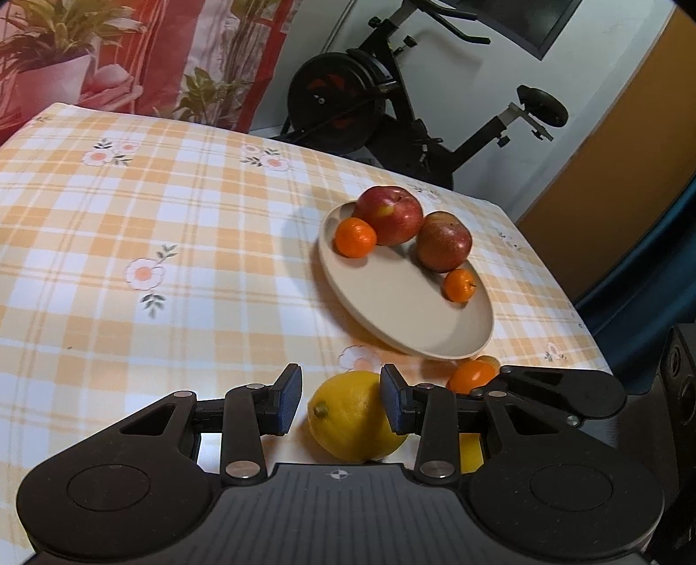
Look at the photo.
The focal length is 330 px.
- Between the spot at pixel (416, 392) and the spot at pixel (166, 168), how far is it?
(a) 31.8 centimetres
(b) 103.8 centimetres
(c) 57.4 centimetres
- a
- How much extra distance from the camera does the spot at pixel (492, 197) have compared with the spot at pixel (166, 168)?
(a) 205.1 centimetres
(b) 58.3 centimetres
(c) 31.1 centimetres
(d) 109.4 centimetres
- d
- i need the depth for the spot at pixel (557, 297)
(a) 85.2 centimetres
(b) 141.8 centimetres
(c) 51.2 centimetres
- c
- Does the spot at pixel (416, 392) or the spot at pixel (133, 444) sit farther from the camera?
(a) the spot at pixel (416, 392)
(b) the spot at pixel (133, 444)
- a
